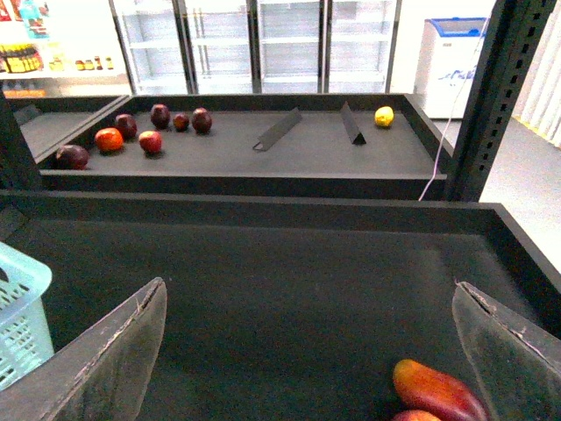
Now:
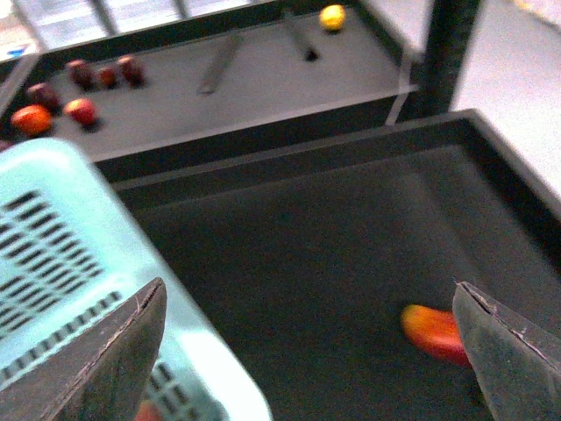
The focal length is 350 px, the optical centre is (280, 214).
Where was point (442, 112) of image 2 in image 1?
[469, 201]
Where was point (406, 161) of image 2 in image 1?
[428, 238]
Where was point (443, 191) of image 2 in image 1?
[460, 269]
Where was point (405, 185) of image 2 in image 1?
[423, 257]
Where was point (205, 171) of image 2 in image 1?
[239, 201]
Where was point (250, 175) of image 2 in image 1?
[278, 216]
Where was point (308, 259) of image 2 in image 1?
[313, 298]
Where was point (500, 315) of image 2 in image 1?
on the gripper
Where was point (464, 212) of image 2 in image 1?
hidden
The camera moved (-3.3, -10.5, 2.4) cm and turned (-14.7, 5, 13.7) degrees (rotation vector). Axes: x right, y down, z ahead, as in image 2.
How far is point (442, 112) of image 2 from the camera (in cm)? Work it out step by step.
Match in image 1: (469, 201)
Lens distortion: small
With the camera's turn undone = (469, 201) rotated by (14.7, -5, -13.7) degrees = (422, 69)
Parallax in y = 69 - 112 = -43 px
Pixels from centre = 69 - 214 = -145 px
Depth = (focal length · move down - pixels from centre · move ahead) / parallax = (350 · (-10.5) - (-145) · 2.4) / (-43) = (-3675 - (-348)) / (-43) = -3327 / (-43) = 77.4 cm
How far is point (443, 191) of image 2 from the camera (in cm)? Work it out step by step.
Match in image 1: (460, 269)
Lens distortion: small
With the camera's turn undone = (460, 269) rotated by (14.7, -5, -13.7) degrees = (421, 140)
Parallax in y = 140 - 191 = -51 px
Pixels from centre = 140 - 214 = -74 px
Depth = (focal length · move down - pixels from centre · move ahead) / parallax = (350 · (-10.5) - (-74) · 2.4) / (-51) = (-3675 - (-177.6)) / (-51) = -3497.4 / (-51) = 68.6 cm
